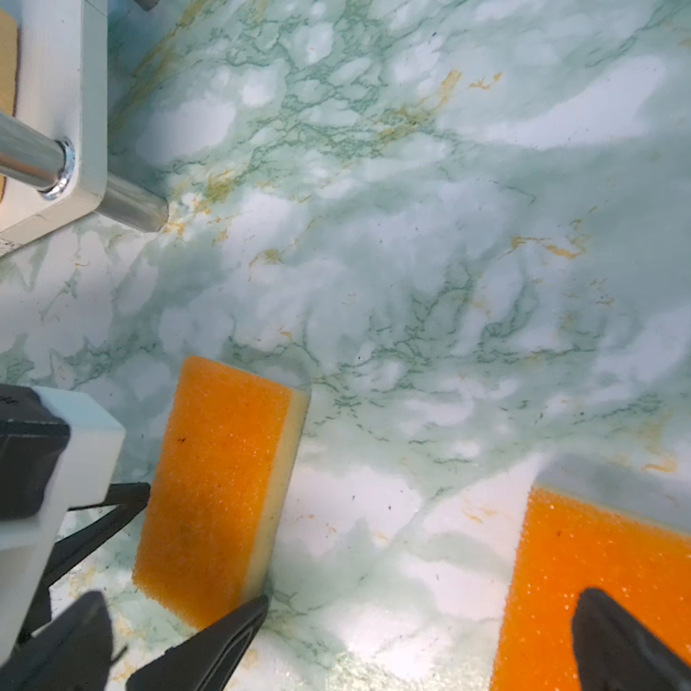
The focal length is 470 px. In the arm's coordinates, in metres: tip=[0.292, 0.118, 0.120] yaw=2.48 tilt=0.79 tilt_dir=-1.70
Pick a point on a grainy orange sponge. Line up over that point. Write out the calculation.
Grainy orange sponge: pixel (233, 431)
Where the gripper would land: (462, 527)
Gap right in the image ≈ -0.101 m
Gap up in the image ≈ 0.037 m
Image right, in the arm's axes = (cos(yaw), sin(yaw)) = (cos(2.48), sin(2.48)) = (-0.789, 0.614)
Image up, in the arm's axes = (-sin(yaw), cos(yaw)) = (-0.614, -0.789)
Move = gap right * image right + gap up * image up = -0.101 * (-0.789, 0.614) + 0.037 * (-0.614, -0.789) = (0.057, -0.091) m
Goal = tip + move = (0.292, 0.118) + (0.057, -0.091) = (0.349, 0.027) m
Distance to move = sqrt(0.057^2 + (-0.091)^2) = 0.107 m
Lined up to begin with (within 0.02 m)? 0.107 >= 0.02, so no
